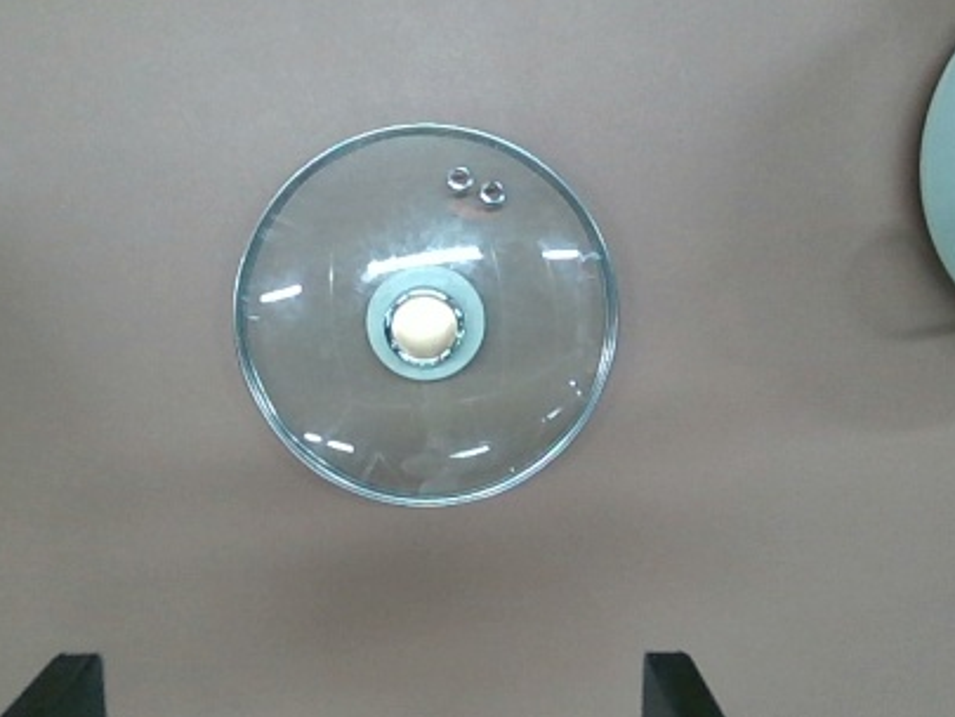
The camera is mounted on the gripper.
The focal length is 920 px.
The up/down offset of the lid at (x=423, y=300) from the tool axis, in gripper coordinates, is 4 cm up.
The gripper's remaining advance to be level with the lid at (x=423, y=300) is 39 cm.
